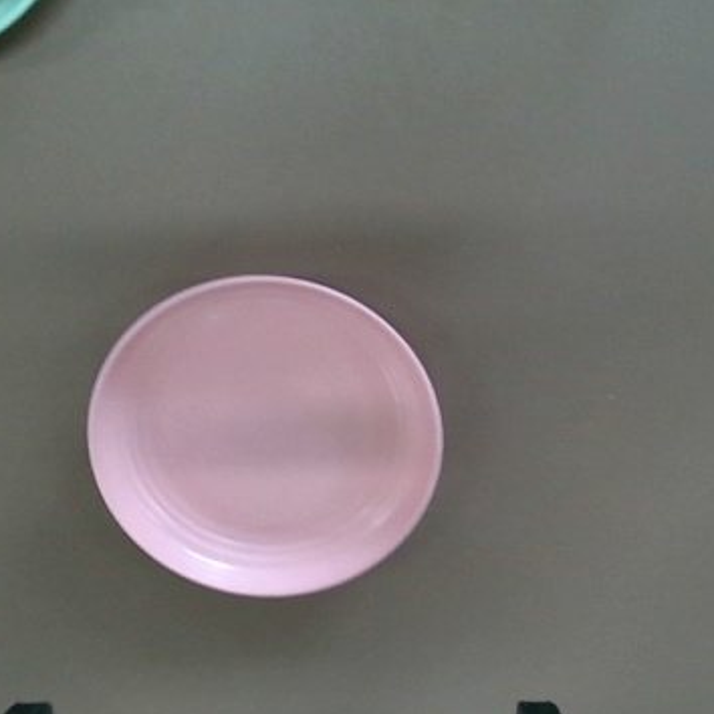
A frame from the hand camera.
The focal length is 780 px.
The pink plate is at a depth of four hundred sixty millimetres.
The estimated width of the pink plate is one hundred ninety-eight millimetres.
